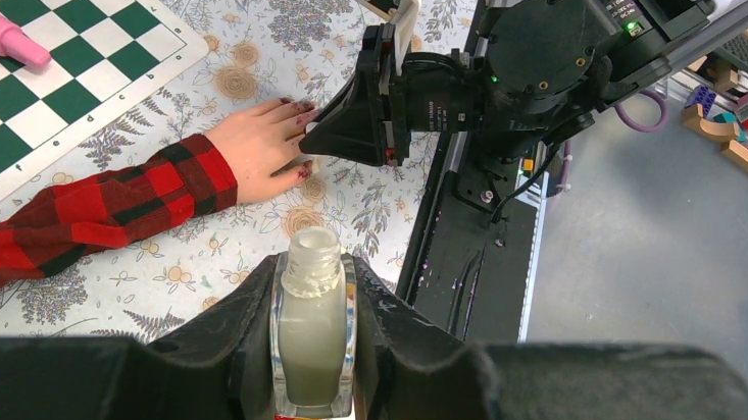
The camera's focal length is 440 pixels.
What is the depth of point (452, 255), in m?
0.47
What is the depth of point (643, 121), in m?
0.64
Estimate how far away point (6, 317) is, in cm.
33.5
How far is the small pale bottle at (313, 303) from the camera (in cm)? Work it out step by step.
Actual span: about 4.7 cm
Opposite edges: (313, 227), (313, 417)
Apparent span = 417 - 227 = 190 px
Distance from the camera = focal length * actual span / apparent span = 440 * 4.7 / 190 = 10.9 cm
